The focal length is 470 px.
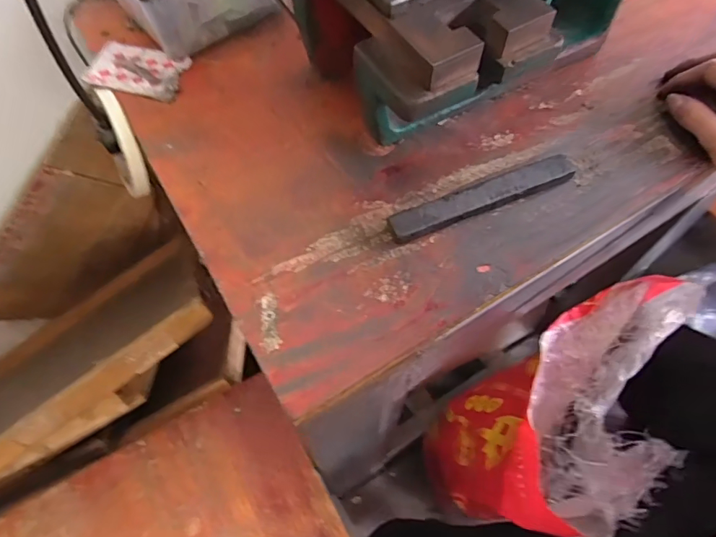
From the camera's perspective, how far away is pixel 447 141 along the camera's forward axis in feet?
1.296

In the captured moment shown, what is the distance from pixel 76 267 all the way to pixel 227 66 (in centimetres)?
51.2

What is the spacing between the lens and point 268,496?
18.59 inches

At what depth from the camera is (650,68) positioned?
0.437 meters

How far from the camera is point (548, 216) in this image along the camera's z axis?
35.8 centimetres

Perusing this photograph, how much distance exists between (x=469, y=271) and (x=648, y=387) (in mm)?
486

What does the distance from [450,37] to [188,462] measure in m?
0.459

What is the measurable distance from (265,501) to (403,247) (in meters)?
0.305

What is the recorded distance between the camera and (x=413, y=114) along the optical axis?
12.22 inches

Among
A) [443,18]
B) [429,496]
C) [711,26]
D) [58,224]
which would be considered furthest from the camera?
[429,496]

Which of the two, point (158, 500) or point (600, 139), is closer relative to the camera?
point (600, 139)

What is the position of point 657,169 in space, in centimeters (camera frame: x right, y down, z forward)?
(24.1, -7.9, 37.9)

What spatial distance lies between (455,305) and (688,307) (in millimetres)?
369

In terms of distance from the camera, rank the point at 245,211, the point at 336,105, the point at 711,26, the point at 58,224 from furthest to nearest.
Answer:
the point at 58,224 > the point at 711,26 > the point at 336,105 > the point at 245,211

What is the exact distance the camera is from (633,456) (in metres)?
0.490

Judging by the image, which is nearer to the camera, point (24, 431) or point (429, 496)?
point (24, 431)

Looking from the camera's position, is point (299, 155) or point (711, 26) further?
point (711, 26)

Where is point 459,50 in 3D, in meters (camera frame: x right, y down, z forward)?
(0.063, -0.136, 0.294)

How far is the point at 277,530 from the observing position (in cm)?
45.7

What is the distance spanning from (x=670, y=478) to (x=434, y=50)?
480 mm

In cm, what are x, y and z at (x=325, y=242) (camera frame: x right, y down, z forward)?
(-2.4, -1.9, 34.7)

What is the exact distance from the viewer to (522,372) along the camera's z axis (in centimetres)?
72.6

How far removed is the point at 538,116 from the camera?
1.335 feet
